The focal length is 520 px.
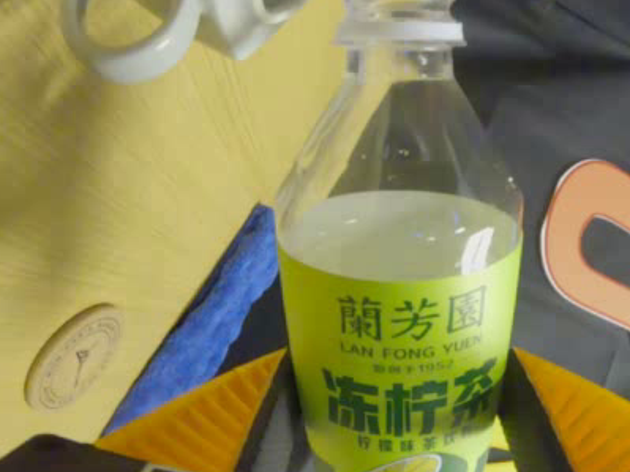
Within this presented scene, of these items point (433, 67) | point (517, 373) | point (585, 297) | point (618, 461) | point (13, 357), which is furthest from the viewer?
point (585, 297)

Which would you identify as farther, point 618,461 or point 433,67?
point 433,67

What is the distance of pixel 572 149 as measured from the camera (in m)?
0.753

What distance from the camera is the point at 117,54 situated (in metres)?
0.097

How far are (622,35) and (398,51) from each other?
1052mm

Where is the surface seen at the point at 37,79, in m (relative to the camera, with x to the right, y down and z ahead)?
(-0.101, -0.055, 0.153)

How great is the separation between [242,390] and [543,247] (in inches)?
26.26

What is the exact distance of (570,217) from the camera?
0.716 meters

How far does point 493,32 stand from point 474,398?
2.986ft

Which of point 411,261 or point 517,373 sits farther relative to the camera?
point 517,373

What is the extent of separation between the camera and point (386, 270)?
0.321 feet

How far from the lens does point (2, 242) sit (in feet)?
0.600

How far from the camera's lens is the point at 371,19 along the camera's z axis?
9.9cm

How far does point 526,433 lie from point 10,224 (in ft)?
0.646

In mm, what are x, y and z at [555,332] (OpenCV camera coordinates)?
(331, 171, 661)

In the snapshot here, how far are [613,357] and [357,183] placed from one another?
0.748m

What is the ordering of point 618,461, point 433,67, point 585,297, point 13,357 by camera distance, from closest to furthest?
point 618,461
point 433,67
point 13,357
point 585,297

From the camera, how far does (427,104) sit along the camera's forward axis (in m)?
0.102

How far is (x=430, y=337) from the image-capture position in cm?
10.2

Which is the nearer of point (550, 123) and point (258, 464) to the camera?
point (258, 464)

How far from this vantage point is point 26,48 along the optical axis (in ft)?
0.452

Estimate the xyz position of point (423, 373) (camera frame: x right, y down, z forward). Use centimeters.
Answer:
(2.2, 3.5, 10.6)

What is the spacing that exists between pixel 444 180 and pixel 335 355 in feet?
0.163
